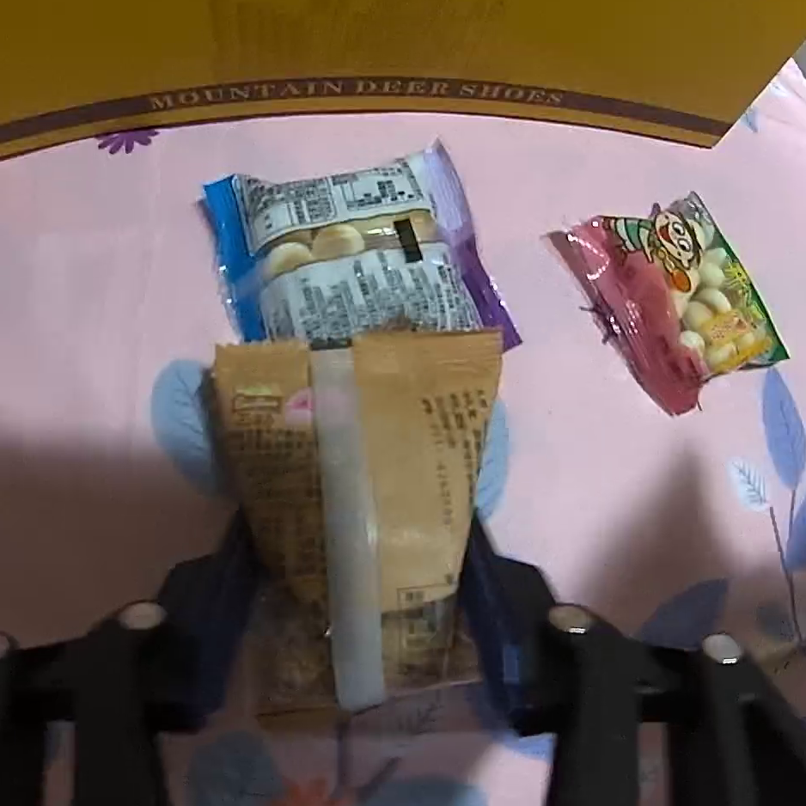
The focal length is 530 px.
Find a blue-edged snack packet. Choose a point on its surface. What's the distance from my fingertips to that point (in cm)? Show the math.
Where the fingertips would meet: at (351, 521), depth ≈ 13.1 cm
Blue-edged snack packet: at (322, 261), depth ≈ 13.1 cm
Forward = object depth - fingertip depth = 13.1 - 13.1 = 0.0 cm
Right of the fingertips ≈ -0.7 cm
Down from the fingertips ≈ -6.6 cm
Distance = √(forward² + right² + down²) = √(0.0² + (-0.7)² + (-6.6)²) = 6.6 cm
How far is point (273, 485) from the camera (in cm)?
10.7
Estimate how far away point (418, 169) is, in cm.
14.6
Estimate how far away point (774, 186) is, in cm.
18.2
